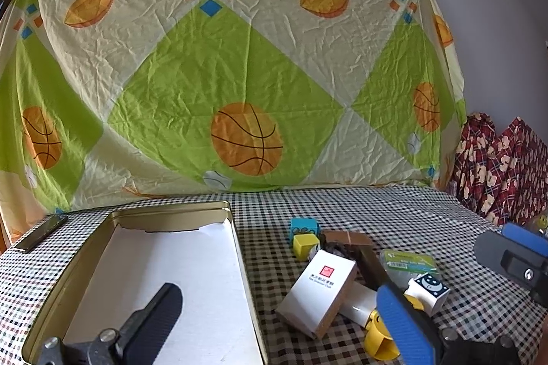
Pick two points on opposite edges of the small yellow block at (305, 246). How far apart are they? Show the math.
Physical size ≈ 3.2 cm
Endpoints: (304, 233), (307, 257)
Size in pixels = sqrt((307 - 304)^2 + (257 - 233)^2) = 24 px
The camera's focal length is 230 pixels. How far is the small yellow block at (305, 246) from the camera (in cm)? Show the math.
Depth = focal length * physical size / size in pixels = 230 * 3.2 / 24 = 30.7 cm
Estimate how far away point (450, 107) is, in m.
0.596
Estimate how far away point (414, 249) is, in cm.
32.3
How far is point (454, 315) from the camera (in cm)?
19.0
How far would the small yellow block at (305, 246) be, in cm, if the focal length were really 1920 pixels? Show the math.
Depth = focal length * physical size / size in pixels = 1920 * 3.2 / 24 = 256.0 cm
